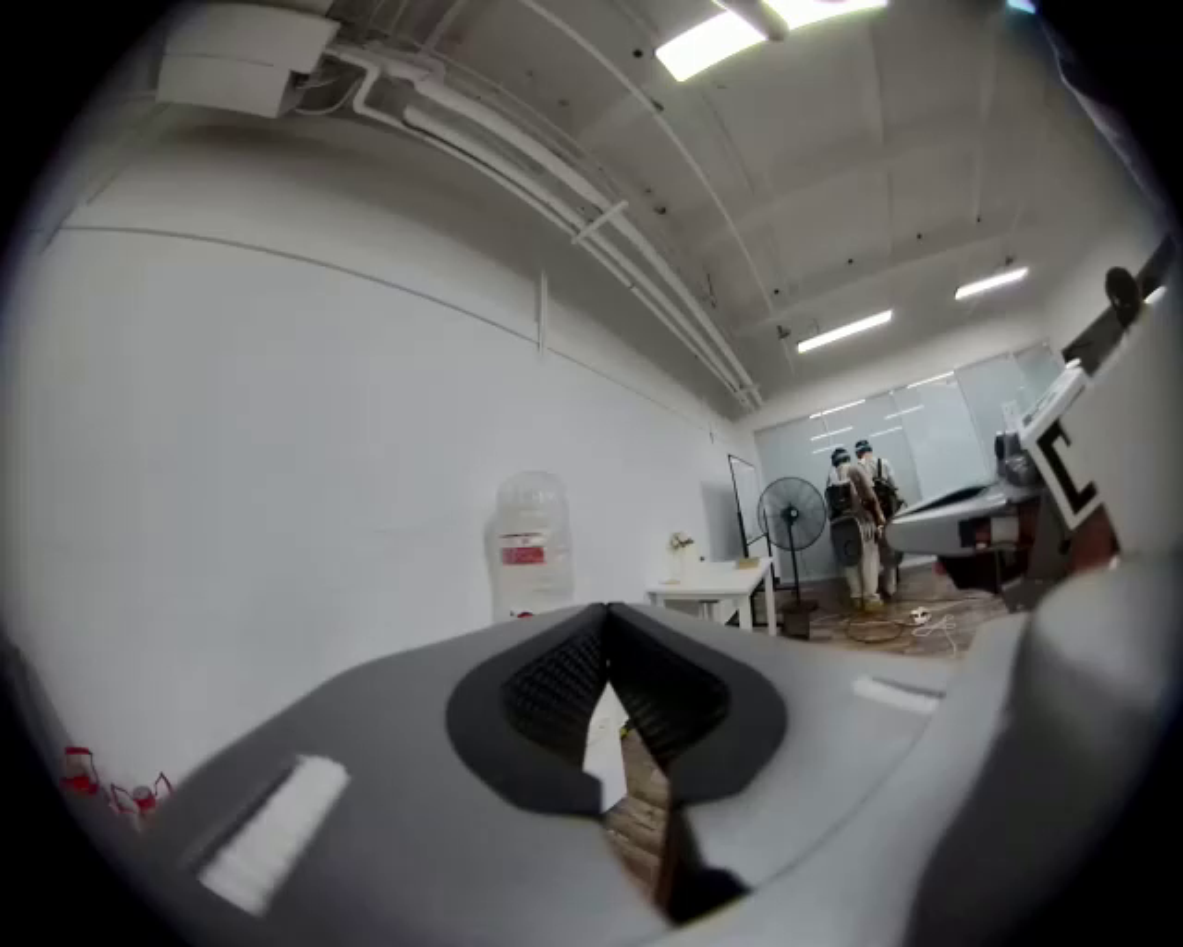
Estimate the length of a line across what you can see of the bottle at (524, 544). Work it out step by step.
Real span ≈ 23.7 cm
Edges: (498, 544), (570, 544)
Span in the image = 570 − 498 = 72 px
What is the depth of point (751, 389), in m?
3.256
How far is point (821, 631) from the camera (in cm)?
176.8
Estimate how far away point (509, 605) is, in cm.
81.4
